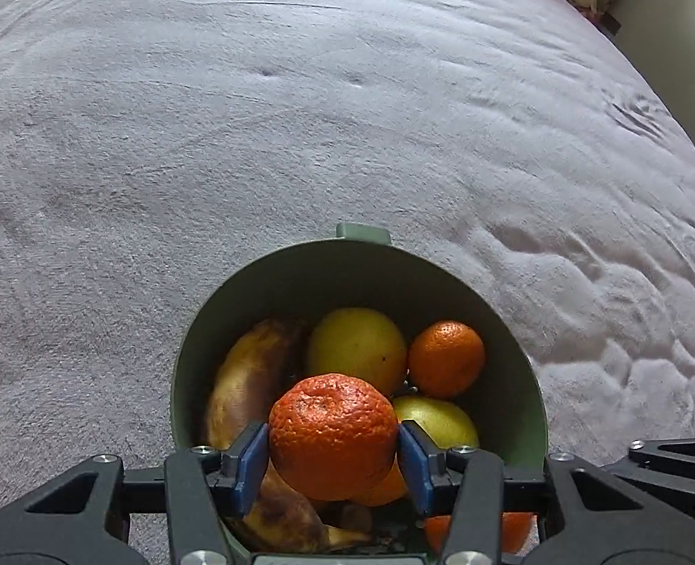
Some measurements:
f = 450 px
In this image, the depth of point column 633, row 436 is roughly 325 millimeters.
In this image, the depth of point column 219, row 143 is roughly 376 millimeters.
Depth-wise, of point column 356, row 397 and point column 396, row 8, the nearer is point column 356, row 397.
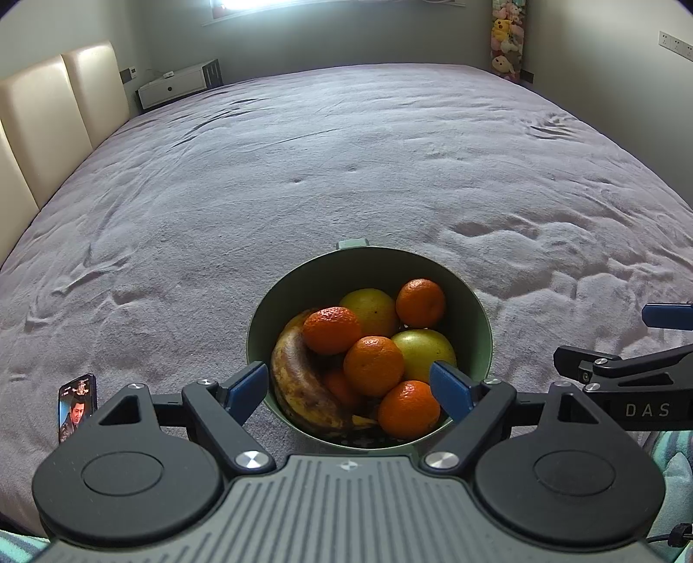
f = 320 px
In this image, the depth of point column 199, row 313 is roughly 364 millimeters.
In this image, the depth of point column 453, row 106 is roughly 814 millimeters.
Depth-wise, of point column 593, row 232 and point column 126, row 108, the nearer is point column 593, row 232.
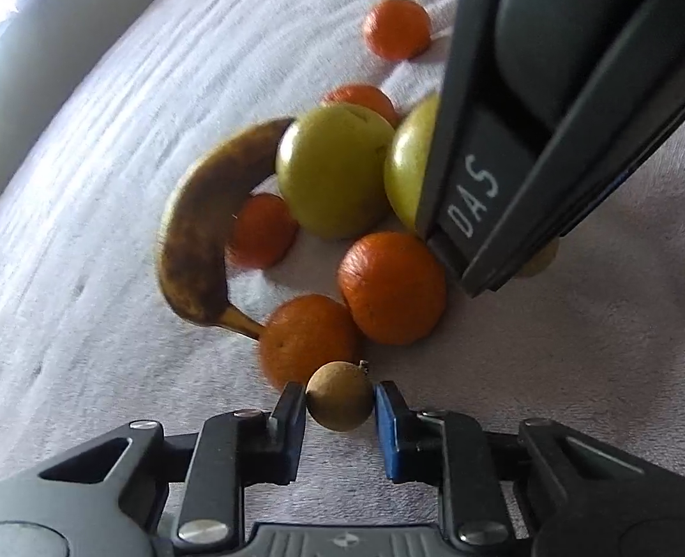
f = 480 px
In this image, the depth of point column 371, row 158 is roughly 215 millimeters.
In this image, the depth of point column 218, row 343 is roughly 270 millimeters.
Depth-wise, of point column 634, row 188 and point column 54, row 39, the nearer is point column 634, row 188.
